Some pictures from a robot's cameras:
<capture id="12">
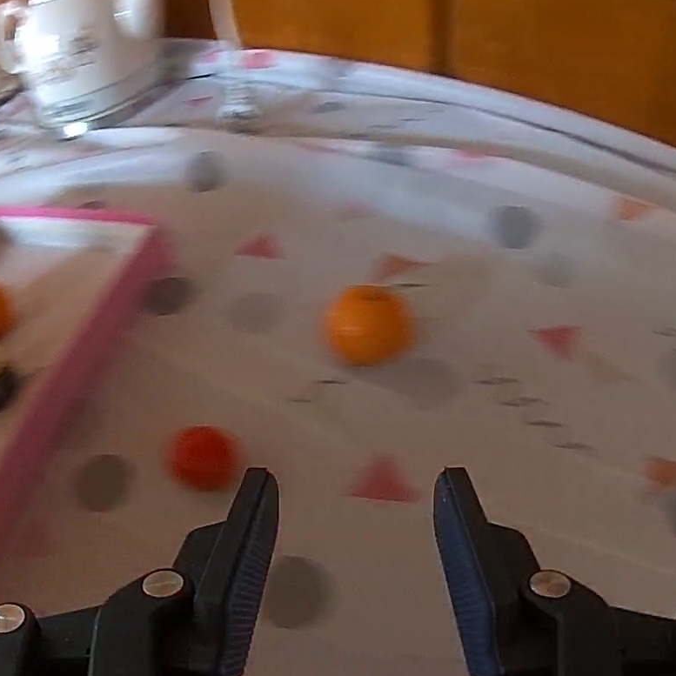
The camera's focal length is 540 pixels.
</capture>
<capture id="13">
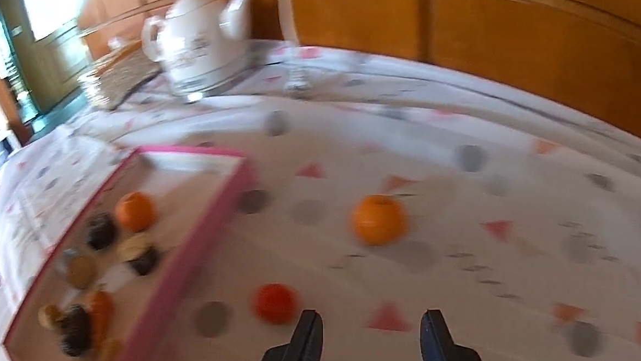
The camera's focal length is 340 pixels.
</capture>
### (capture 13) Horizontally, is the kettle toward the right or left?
left

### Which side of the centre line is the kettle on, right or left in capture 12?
left

